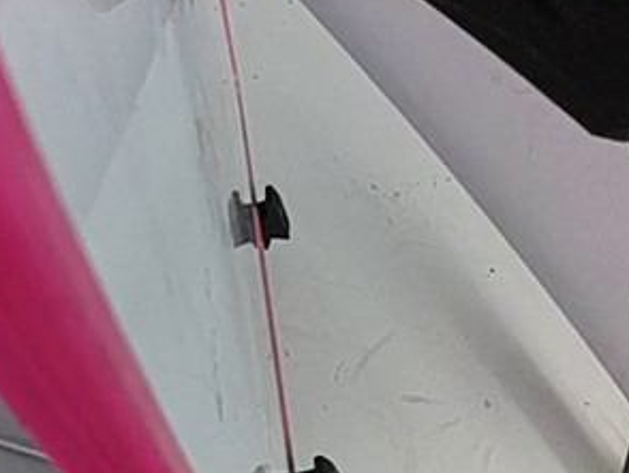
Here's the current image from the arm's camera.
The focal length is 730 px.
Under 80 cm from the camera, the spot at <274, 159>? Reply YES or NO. YES
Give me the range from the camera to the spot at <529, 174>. approximately 66.0 cm
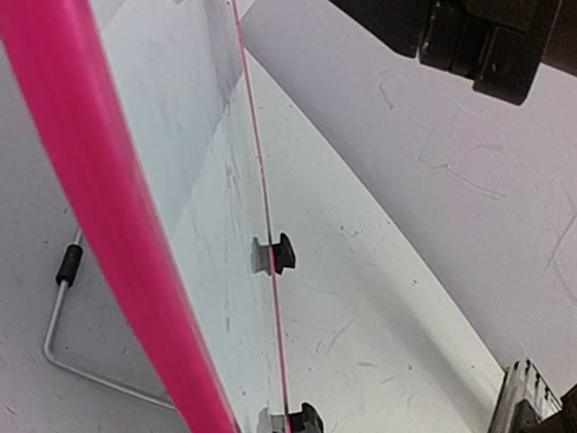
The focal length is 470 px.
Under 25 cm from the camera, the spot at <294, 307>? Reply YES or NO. NO
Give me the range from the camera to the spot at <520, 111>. approximately 60.3 cm
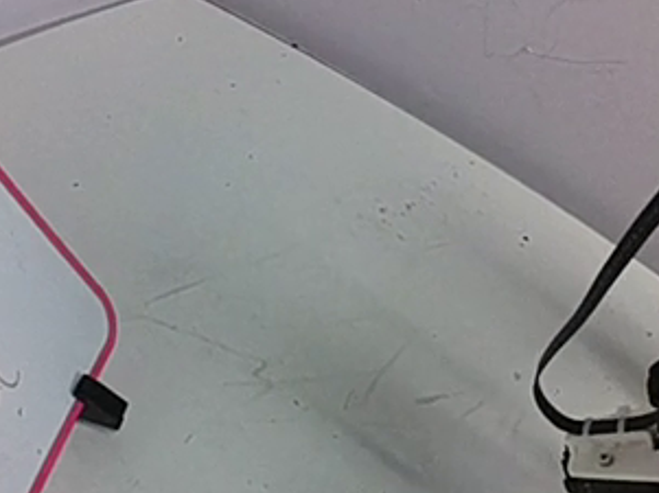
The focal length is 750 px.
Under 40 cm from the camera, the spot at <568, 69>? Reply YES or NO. NO
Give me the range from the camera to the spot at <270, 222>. approximately 57.1 cm
